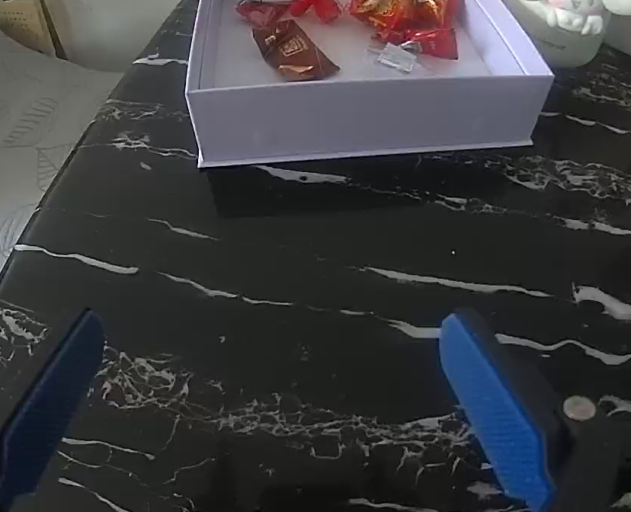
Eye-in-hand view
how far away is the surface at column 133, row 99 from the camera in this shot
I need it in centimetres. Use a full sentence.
Along the camera's viewing axis, the surface at column 133, row 99 is 31.9 cm out.
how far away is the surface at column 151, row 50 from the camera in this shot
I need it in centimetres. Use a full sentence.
Along the camera's viewing axis, the surface at column 151, row 50 is 35.2 cm out.
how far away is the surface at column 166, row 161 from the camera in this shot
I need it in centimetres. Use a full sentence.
Along the camera's viewing axis, the surface at column 166, row 161 is 28.6 cm out.
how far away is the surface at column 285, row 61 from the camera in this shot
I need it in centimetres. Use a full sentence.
Along the camera's viewing axis, the surface at column 285, row 61 is 31.8 cm out.
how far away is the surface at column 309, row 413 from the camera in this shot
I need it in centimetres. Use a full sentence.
Along the camera's viewing axis, the surface at column 309, row 413 is 20.9 cm out.
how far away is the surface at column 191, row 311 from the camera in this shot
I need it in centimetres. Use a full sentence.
Along the camera's viewing axis, the surface at column 191, row 311 is 23.4 cm out.
